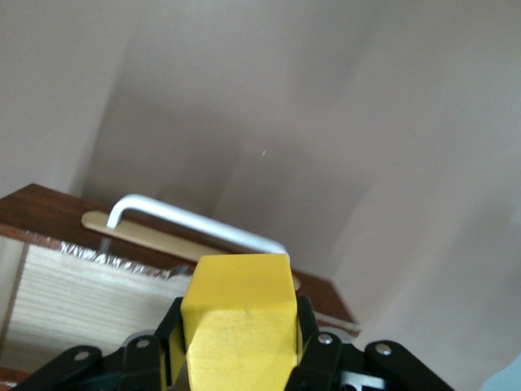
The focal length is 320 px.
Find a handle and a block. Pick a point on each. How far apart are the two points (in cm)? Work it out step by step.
Handle: at (194, 225), depth: about 27.4 cm
Block: at (237, 313), depth: about 13.0 cm
Gap in the image plane: about 5.4 cm
Depth gap = 27.4 - 13.0 = 14.4 cm
Straight-line distance = sqrt(gap in the image plane^2 + depth gap^2) = sqrt(5.4^2 + 14.4^2) = 15.4 cm
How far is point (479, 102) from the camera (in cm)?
41.8
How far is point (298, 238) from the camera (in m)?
0.466
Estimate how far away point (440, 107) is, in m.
0.415
